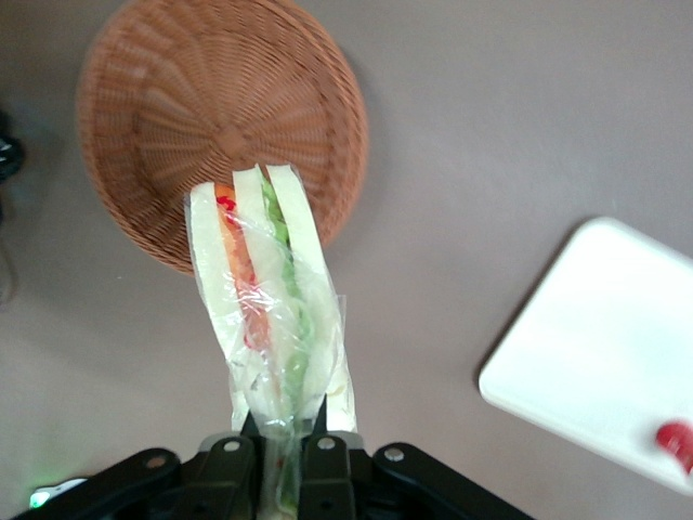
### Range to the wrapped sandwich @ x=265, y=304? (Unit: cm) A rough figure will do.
About 14 cm.

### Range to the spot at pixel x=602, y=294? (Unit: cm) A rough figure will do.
About 50 cm.

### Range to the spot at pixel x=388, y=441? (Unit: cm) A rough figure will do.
About 59 cm.

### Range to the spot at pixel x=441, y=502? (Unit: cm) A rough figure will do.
About 9 cm.

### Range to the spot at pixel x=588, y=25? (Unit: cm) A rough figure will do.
About 42 cm.

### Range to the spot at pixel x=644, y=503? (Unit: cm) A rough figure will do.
About 60 cm.

